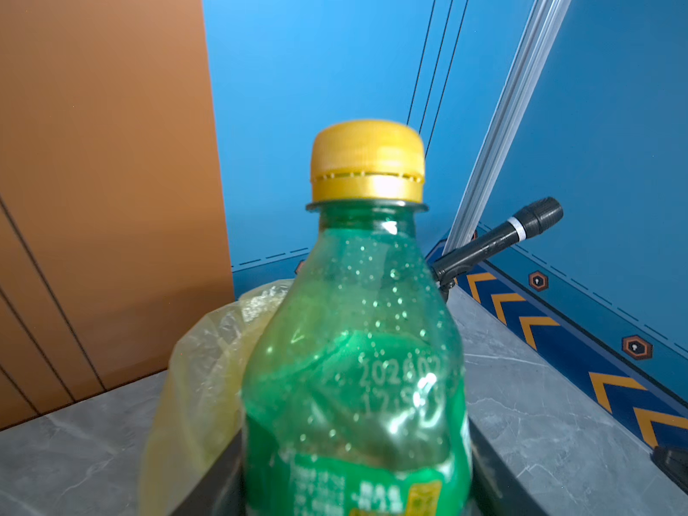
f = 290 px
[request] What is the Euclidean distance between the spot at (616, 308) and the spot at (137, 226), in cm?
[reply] ~81.1 cm
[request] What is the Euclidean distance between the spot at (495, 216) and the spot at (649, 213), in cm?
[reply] ~28.1 cm
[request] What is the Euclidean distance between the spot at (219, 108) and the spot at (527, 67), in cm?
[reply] ~58.3 cm
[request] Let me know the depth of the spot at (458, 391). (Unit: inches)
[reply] It's 2.5 in away.
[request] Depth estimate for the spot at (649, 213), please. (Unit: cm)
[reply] It's about 46.4 cm away.
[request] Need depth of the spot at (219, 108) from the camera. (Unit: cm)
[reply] Estimated at 35.4 cm.
